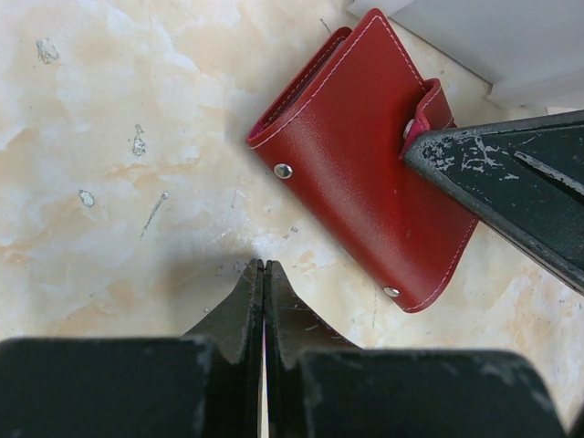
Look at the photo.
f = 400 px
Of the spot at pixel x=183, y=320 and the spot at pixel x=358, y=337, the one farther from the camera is the spot at pixel x=358, y=337.
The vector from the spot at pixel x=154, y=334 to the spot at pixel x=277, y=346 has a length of 7.8 centimetres.
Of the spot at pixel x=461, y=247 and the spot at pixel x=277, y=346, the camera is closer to the spot at pixel x=277, y=346.
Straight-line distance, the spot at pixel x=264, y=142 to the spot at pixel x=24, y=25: 8.3 centimetres.
